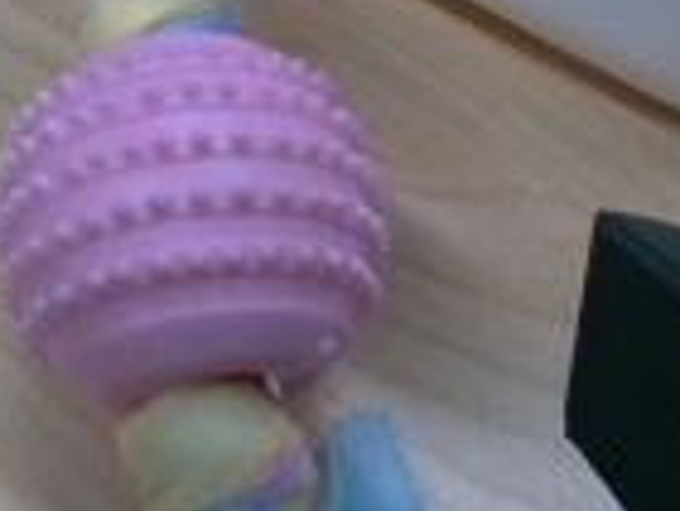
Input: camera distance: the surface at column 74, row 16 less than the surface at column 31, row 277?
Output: no
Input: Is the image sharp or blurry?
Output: Blurry and low-resolution.
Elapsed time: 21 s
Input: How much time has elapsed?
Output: 21 seconds have elapsed.
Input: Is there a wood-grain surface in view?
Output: Yes, there is.
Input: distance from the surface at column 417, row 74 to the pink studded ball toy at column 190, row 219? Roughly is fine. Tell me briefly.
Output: They're about 9 centimeters apart.
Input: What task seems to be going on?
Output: Possibly approaching a toy to pick it up.
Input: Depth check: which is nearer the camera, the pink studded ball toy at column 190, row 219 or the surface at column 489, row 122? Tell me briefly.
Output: The pink studded ball toy at column 190, row 219.
